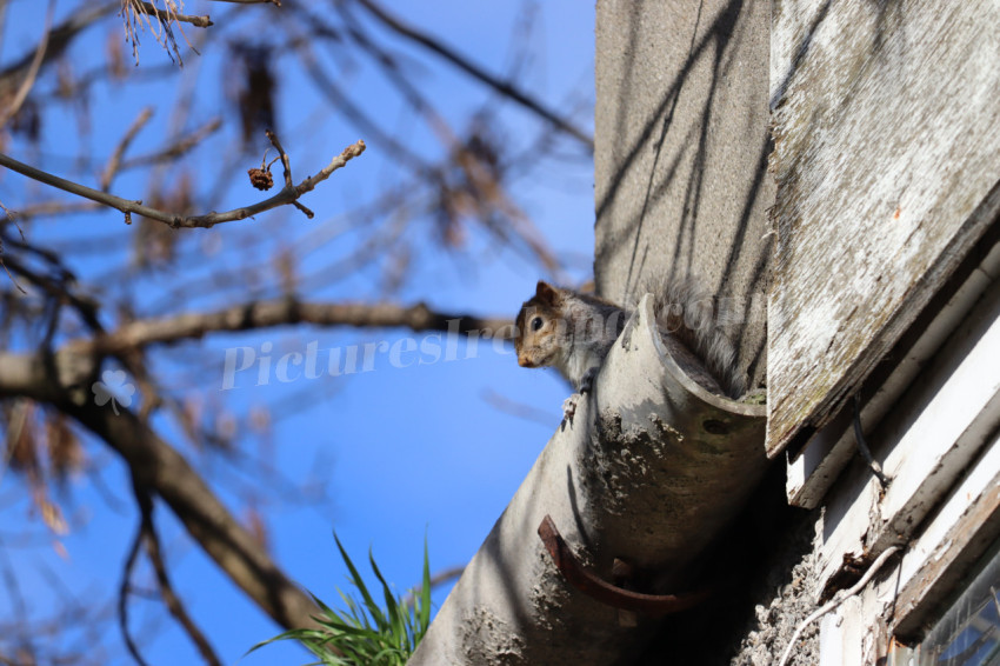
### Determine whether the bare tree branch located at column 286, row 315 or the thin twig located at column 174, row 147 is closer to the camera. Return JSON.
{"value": "thin twig"}

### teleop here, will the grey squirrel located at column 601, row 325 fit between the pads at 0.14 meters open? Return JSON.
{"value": true}

